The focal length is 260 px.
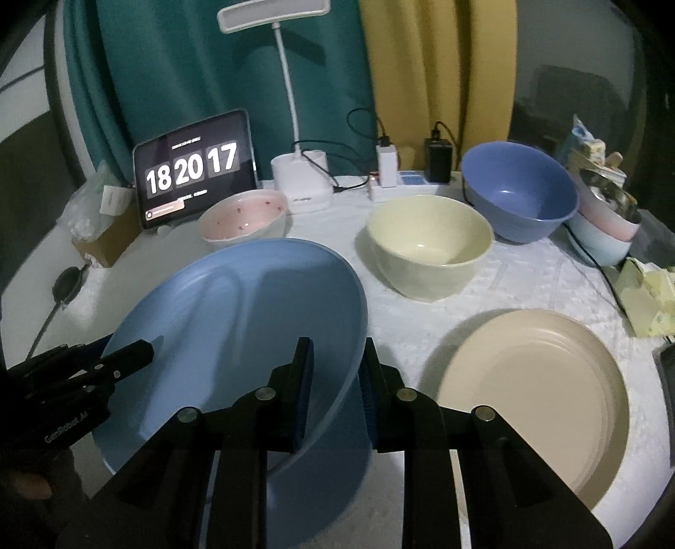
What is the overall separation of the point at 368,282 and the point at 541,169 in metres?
0.308

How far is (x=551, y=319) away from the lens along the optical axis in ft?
0.583

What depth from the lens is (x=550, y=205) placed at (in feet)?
0.851

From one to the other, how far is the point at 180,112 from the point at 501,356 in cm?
63.7

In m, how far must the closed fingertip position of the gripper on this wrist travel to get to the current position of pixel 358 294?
0.030

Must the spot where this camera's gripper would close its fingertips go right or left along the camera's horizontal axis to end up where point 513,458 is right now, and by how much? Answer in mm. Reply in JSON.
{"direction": "right", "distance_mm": 47}

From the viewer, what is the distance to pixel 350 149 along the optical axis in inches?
17.41

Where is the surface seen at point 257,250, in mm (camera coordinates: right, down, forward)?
(-61, -21, 202)

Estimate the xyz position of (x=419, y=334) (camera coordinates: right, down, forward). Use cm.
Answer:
(7.6, 5.2, 21.8)

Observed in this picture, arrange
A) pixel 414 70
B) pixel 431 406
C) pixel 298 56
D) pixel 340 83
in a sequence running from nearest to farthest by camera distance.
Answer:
pixel 431 406 < pixel 414 70 < pixel 298 56 < pixel 340 83

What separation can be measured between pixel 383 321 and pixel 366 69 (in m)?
0.414

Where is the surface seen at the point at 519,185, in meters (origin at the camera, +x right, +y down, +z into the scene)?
(0.277, -0.135, 0.298)

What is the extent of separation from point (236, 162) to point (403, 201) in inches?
11.89

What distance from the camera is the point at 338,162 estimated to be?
0.451 meters

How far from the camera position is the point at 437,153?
0.337 meters

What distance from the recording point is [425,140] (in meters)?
0.350

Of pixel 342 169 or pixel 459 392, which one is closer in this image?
pixel 459 392

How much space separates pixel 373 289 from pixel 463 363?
0.121 m

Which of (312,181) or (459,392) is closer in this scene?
(459,392)

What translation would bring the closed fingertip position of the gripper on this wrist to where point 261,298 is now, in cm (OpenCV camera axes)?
(-5.6, -2.0, 5.9)

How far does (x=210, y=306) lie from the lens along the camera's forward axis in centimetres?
19.2

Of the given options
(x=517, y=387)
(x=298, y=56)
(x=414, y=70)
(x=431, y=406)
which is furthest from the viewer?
(x=298, y=56)

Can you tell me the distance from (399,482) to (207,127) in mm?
548

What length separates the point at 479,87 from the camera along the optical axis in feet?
0.890

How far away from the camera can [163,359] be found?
0.160 m

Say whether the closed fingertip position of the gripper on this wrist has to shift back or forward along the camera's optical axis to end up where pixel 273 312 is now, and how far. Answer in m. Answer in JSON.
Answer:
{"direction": "forward", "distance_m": 0.048}
